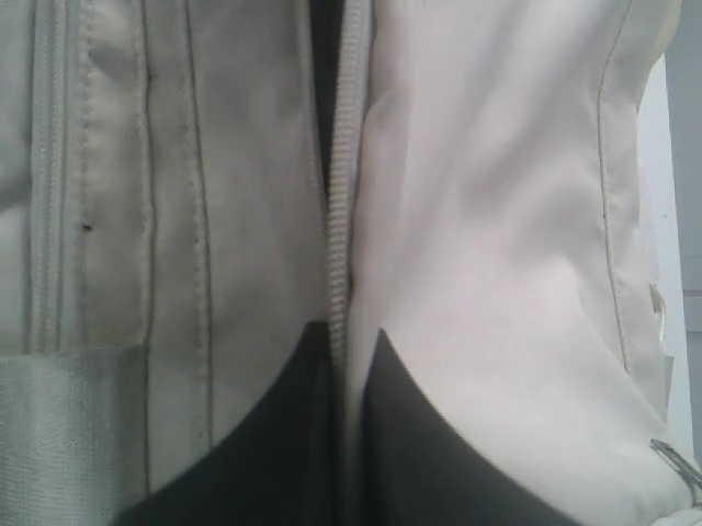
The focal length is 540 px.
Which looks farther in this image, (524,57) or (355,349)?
(524,57)

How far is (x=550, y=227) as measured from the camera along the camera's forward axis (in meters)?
0.276

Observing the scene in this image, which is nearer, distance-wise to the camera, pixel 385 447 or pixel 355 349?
pixel 385 447

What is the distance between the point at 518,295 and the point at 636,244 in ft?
0.319

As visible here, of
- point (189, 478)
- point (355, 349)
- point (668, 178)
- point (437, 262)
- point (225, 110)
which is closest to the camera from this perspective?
point (189, 478)

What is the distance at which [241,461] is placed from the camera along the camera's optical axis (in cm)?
6.9

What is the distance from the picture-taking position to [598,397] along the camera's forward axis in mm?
258

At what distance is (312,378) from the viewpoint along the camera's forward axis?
93 mm

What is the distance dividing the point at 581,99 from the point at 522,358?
0.481 ft

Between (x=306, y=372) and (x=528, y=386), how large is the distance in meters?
0.168

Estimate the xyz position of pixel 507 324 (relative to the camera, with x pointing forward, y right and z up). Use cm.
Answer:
(24.2, 7.0, -3.7)

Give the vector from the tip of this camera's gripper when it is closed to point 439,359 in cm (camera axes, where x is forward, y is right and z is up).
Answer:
(9.2, 3.6, -1.4)

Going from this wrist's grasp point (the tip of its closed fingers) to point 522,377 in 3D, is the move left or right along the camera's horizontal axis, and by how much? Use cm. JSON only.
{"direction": "right", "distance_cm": 7.5}

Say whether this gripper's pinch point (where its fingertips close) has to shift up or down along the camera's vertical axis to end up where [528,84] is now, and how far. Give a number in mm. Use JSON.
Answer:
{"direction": "up", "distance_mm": 110}

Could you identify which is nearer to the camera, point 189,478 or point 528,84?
point 189,478

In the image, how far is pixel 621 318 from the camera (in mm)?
292

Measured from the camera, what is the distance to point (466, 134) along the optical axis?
0.249m

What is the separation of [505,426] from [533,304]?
0.213 feet

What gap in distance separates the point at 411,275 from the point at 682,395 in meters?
0.402

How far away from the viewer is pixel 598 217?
0.292 metres

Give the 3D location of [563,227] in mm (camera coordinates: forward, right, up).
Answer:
(281, 110, 8)

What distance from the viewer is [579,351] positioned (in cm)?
26.2

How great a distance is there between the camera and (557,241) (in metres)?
0.278

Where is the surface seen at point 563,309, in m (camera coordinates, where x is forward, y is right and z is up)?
(0.266, 0.104, -0.033)

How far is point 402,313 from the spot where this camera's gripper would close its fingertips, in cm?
8.9

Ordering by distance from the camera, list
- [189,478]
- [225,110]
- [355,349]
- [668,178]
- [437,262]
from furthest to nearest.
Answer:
[668,178], [437,262], [225,110], [355,349], [189,478]

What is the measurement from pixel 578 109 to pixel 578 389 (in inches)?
5.74
